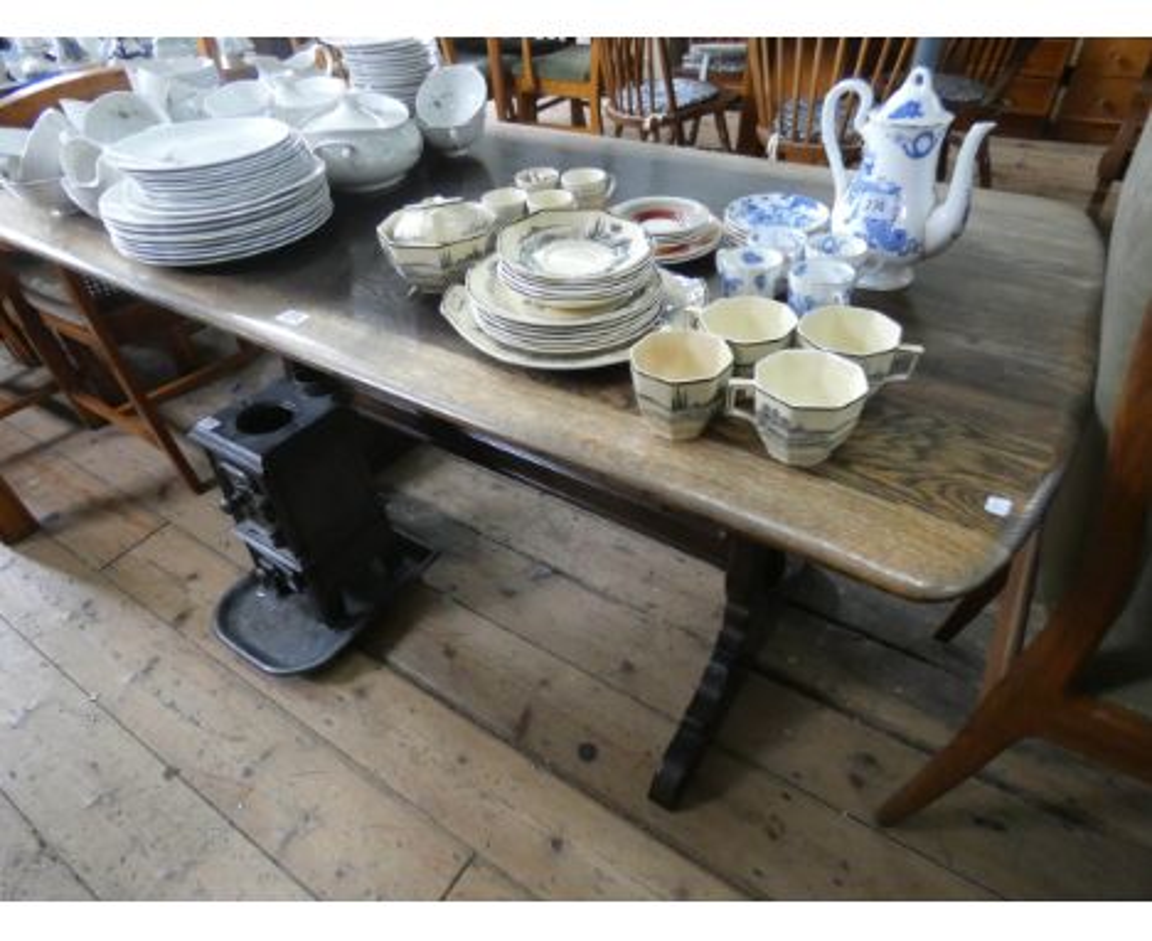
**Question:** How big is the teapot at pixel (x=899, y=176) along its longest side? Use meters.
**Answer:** 0.213 meters

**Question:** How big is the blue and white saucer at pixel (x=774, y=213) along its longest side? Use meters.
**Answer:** 0.120 meters

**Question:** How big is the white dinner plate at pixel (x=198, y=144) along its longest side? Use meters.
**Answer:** 0.235 meters

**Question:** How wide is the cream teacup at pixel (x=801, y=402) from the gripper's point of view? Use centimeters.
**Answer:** 11.6 centimeters

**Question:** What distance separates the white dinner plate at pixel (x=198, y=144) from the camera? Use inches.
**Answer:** 43.6 inches

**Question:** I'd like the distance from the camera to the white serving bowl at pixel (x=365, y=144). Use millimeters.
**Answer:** 1154 millimeters

